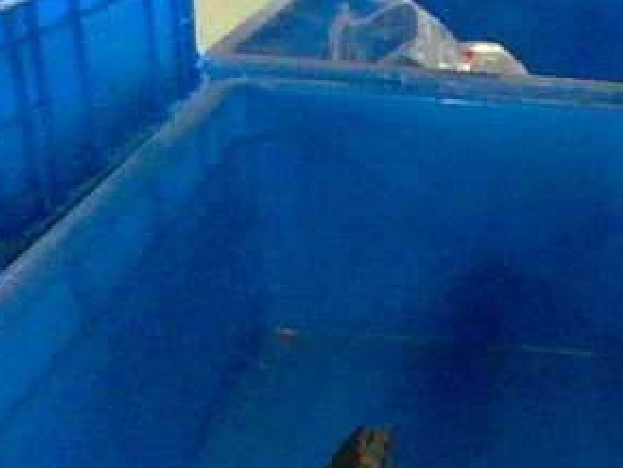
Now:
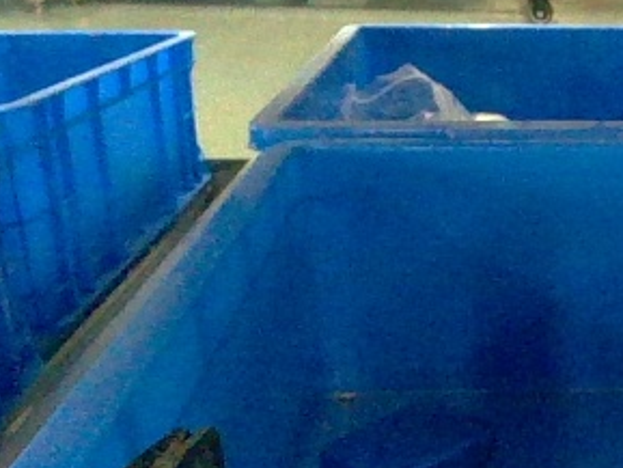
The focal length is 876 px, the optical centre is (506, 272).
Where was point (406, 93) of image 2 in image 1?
[397, 20]
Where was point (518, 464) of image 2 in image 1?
[442, 422]
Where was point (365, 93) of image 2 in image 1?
[358, 15]
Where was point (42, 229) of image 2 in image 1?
[10, 138]
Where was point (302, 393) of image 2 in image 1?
[237, 332]
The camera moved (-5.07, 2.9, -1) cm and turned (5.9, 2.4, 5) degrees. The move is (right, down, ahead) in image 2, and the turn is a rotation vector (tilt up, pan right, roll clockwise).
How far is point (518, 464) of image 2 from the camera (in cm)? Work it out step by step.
Match in image 1: (442, 422)
Lens distortion: small
With the camera's turn undone = (442, 422) rotated by (-5.9, -2.4, -5) degrees = (421, 524)
Parallax in x = 421 - 518 = -97 px
Pixels from centre = 421 - 506 = -85 px
Depth = (focal length · move right - pixels from centre · move ahead) / parallax = (876 · (-5.07) - (-85) · (-1)) / (-97) = (-4441.32 - 85) / (-97) = -4526.32 / (-97) = 46.7 cm
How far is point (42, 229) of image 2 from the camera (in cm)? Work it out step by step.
Match in image 1: (10, 138)
Lens distortion: small
With the camera's turn undone = (10, 138) rotated by (-5.9, -2.4, -5) degrees = (-42, 273)
Parallax in x = -42 - 42 = -84 px
Pixels from centre = -42 - 506 = -548 px
Depth = (focal length · move right - pixels from centre · move ahead) / parallax = (876 · (-5.07) - (-548) · (-1)) / (-84) = (-4441.32 - 548) / (-84) = -4989.32 / (-84) = 59.4 cm
